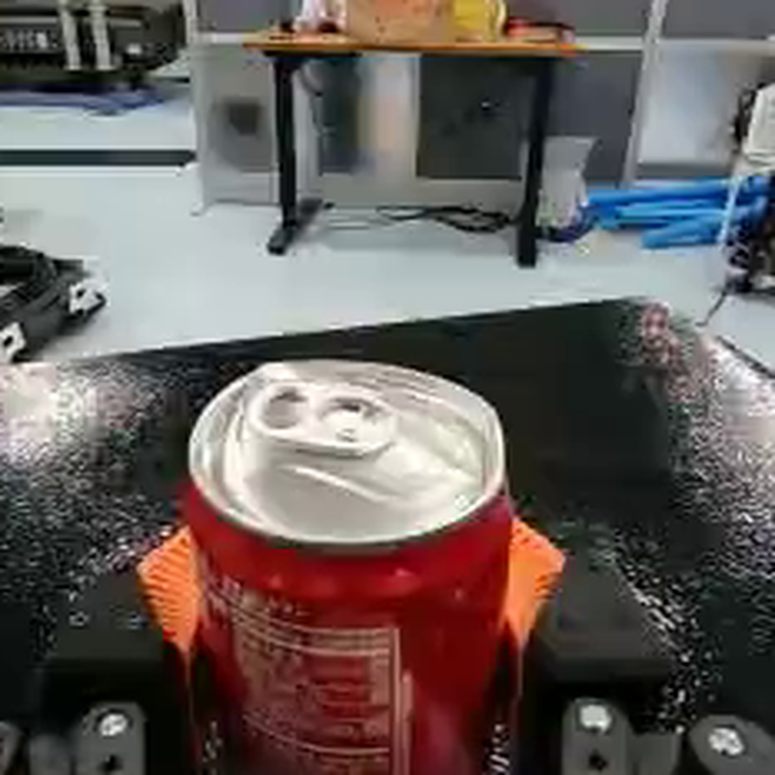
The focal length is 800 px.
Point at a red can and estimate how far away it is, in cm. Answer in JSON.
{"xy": [347, 513], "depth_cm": 12.1}
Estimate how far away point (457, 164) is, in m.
3.12
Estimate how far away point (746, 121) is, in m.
2.66
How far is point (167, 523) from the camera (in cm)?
27.5
